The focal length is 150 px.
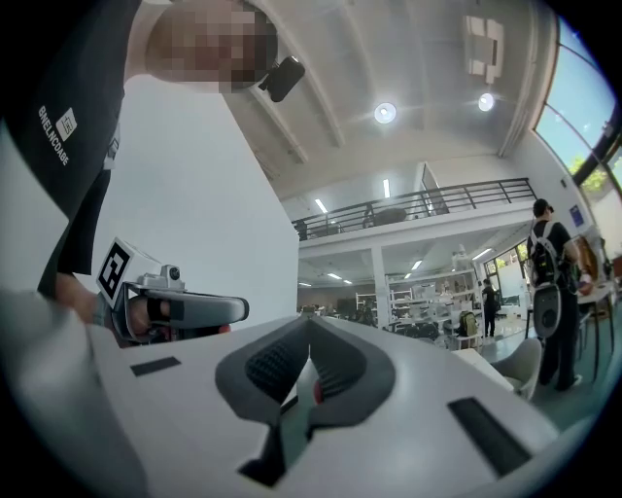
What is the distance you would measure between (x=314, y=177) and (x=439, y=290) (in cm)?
451.1

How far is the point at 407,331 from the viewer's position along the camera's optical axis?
2.142 meters

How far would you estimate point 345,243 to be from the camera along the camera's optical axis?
338.1 cm

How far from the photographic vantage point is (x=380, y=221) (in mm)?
3403

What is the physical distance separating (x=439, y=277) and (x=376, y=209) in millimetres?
2195

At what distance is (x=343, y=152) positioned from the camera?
406.6cm

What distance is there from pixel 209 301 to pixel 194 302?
15 mm

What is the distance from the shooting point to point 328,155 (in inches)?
168.50

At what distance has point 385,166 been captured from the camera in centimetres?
360.8

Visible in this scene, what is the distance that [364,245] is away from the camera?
3.136 m

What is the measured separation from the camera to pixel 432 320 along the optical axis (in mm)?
2138

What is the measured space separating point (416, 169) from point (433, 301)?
369.1 cm

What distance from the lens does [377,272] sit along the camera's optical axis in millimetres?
2831

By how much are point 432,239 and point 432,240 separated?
0.214ft

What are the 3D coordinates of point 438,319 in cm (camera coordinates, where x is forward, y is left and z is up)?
(209.6, -245.7, -143.5)

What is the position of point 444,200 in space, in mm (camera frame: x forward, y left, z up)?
(2667, -3157, 1033)

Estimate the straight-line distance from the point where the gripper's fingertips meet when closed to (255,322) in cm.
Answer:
114.8

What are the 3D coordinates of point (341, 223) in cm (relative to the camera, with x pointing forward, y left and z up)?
(380.9, -82.1, 56.9)

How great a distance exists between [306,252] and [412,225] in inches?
101.54
